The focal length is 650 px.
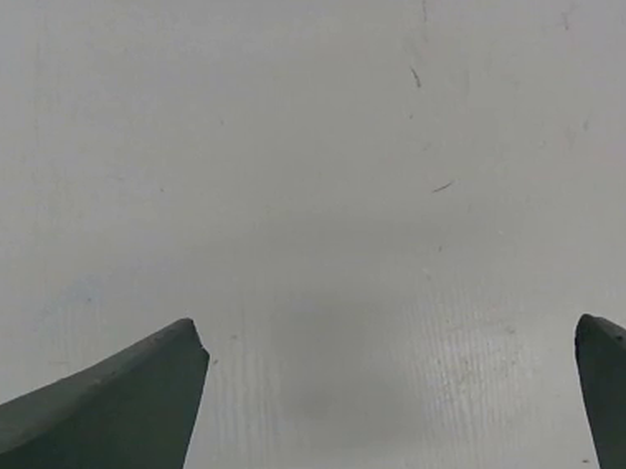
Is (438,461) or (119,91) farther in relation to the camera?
(119,91)

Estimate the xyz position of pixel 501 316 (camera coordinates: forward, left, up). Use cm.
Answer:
(35.4, -10.7, -4.6)

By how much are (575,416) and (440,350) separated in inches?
3.35

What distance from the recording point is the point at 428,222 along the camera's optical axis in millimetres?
365

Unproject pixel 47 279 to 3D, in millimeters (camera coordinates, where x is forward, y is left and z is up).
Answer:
(371, 144, -25)

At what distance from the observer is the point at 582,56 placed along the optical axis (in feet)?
1.237

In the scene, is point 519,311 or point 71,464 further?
point 519,311

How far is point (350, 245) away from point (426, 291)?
0.050 m

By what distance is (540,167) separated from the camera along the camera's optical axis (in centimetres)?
36.7

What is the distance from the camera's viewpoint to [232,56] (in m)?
0.387

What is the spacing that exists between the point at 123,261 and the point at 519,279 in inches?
8.75

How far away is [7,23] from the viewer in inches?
15.65

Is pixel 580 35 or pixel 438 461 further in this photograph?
pixel 580 35

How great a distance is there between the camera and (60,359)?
364 mm

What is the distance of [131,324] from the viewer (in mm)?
365

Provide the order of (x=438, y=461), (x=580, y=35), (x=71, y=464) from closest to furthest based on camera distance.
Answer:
(x=71, y=464)
(x=438, y=461)
(x=580, y=35)

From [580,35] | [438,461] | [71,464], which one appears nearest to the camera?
[71,464]

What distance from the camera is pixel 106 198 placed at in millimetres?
377

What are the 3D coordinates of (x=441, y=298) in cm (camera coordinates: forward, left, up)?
(35.8, -7.3, -3.6)

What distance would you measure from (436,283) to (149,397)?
0.851 feet

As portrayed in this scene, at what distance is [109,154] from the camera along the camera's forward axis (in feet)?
1.251

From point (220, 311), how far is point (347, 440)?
0.325 ft

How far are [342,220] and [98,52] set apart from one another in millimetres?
172
